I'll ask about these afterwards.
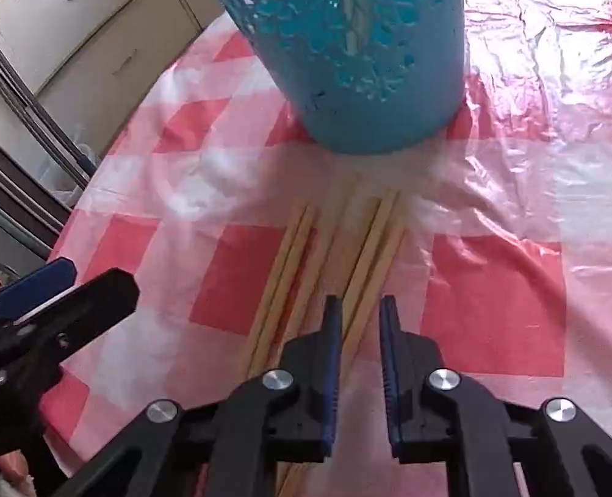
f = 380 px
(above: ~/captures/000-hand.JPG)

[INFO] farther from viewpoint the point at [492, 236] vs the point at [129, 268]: The point at [129, 268].
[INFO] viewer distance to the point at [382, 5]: 11.3 centimetres.
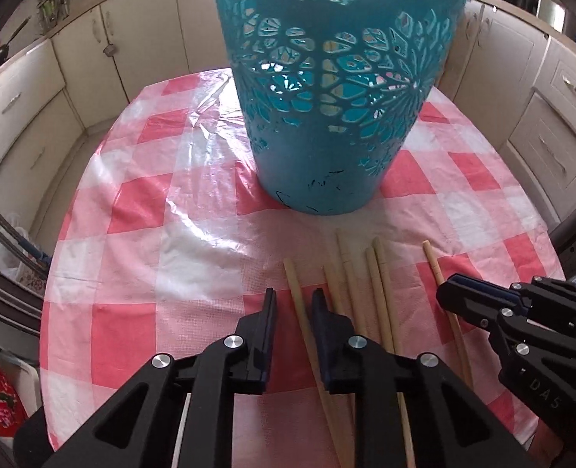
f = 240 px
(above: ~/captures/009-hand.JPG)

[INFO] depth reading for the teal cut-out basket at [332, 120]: 9.2 centimetres.
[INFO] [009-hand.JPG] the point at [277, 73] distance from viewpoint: 7.9 centimetres.
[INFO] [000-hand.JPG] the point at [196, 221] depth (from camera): 21.0 centimetres.
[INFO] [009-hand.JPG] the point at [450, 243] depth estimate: 14.7 centimetres.
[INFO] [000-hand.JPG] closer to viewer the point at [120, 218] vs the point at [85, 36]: The point at [120, 218].
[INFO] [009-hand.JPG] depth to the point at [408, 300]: 12.6 centimetres.
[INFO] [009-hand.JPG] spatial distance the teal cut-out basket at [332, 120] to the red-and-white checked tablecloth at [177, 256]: 12.0 centimetres.
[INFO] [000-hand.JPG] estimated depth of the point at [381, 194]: 17.1 centimetres.
